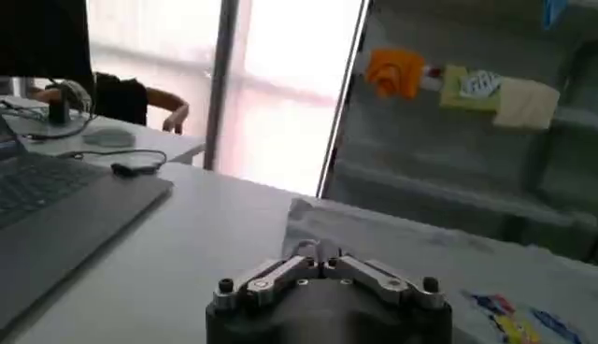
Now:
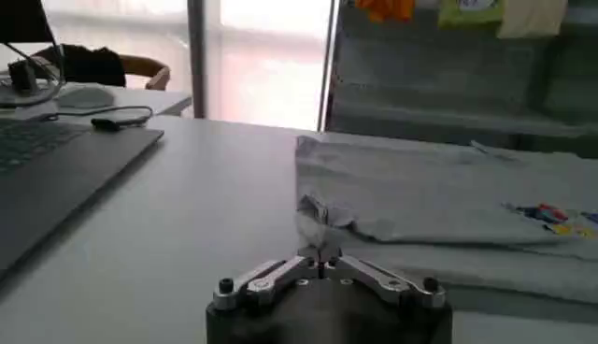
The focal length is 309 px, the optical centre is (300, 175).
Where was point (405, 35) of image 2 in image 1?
[411, 106]
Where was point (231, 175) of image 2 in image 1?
[226, 236]
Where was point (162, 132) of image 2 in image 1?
[171, 183]
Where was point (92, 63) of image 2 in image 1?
[121, 92]
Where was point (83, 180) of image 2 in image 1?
[96, 228]
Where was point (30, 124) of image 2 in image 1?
[58, 162]
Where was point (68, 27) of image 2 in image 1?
[104, 55]
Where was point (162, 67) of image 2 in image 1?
[182, 104]
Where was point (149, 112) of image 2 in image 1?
[162, 158]
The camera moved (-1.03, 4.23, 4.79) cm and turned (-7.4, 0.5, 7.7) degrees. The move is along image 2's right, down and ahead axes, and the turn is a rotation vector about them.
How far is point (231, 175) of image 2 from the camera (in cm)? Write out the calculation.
In image 1: (226, 236)
Lens distortion: small
Without the rotation = (226, 236) rotated by (7.4, -0.5, -7.7) degrees = (231, 205)
Disparity in y = 205 − 175 = 30 px
Pixels from centre = 205 − 175 = 30 px
Depth = (focal length × move down − pixels from centre × move ahead) / disparity = (309 × 4.23 − 30 × 4.79) / 30 = (1307.07 − 143.7) / 30 = 1163.37 / 30 = 38.8 cm
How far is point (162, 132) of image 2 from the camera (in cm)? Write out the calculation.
In image 1: (171, 183)
Lens distortion: small
Without the rotation = (171, 183) rotated by (7.4, -0.5, -7.7) degrees = (167, 161)
Disparity in y = 161 − 132 = 29 px
Pixels from centre = 161 − 175 = -14 px
Depth = (focal length × move down − pixels from centre × move ahead) / disparity = (309 × 4.23 − (-14) × 4.79) / 29 = (1307.07 − (-67.06)) / 29 = 1374.13 / 29 = 47.4 cm
